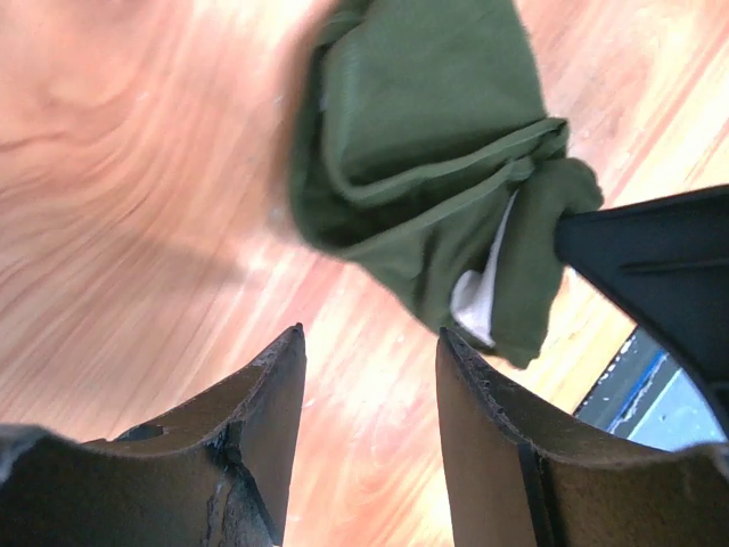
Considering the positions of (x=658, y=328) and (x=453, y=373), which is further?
(x=658, y=328)

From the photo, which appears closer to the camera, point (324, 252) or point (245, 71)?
point (245, 71)

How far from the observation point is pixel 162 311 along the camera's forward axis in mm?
155

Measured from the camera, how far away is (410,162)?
6.73 inches

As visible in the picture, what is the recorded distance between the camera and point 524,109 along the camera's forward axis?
0.185 m

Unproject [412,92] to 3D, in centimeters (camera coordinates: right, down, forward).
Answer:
(1.6, -5.9, 16.0)

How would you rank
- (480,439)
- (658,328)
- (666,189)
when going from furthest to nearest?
(666,189), (658,328), (480,439)

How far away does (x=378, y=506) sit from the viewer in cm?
27.8

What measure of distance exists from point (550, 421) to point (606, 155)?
195 mm

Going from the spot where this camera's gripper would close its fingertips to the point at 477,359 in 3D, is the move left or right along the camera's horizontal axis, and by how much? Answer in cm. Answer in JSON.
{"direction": "right", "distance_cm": 2.5}

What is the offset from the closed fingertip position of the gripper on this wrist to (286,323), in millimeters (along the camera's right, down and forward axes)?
(-31, -1, 33)

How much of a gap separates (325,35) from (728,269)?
0.469 ft

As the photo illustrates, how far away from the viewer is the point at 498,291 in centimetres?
19.5

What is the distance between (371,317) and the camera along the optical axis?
0.203 metres

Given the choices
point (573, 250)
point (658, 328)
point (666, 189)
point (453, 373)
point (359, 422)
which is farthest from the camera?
point (666, 189)

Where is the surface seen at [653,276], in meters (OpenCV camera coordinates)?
(0.101, 0.001, 0.169)

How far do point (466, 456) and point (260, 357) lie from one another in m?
0.052

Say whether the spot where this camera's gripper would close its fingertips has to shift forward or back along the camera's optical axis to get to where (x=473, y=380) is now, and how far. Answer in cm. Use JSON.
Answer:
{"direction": "back", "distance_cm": 4.9}

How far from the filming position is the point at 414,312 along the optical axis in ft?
0.682

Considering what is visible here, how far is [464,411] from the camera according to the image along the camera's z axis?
101mm

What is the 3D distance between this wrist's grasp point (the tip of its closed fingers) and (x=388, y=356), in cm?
7.4

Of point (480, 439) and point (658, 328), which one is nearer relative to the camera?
point (480, 439)

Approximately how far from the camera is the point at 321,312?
18.9 centimetres

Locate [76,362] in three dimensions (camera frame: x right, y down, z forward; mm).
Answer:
(-86, 27, 148)

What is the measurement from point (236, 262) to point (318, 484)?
0.133 metres

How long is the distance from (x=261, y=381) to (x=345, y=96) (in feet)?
0.294
